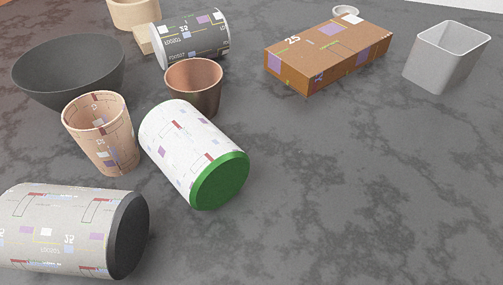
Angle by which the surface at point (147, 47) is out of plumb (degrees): 0 degrees
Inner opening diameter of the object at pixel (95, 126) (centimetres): 6 cm
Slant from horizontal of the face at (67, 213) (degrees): 6 degrees
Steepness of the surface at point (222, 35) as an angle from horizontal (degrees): 69 degrees
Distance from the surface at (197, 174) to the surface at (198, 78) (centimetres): 20 cm
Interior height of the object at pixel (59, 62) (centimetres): 7 cm
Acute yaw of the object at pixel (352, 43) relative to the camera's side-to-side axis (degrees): 38 degrees
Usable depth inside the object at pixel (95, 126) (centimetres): 8 cm
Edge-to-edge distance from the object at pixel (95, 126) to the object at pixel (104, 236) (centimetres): 4 cm
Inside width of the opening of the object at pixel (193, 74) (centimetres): 7 cm
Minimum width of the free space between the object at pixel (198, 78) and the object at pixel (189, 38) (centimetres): 5 cm
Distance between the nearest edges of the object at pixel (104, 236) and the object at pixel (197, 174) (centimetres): 3 cm
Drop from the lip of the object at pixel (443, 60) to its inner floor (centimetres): 6 cm
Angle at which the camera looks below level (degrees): 48 degrees
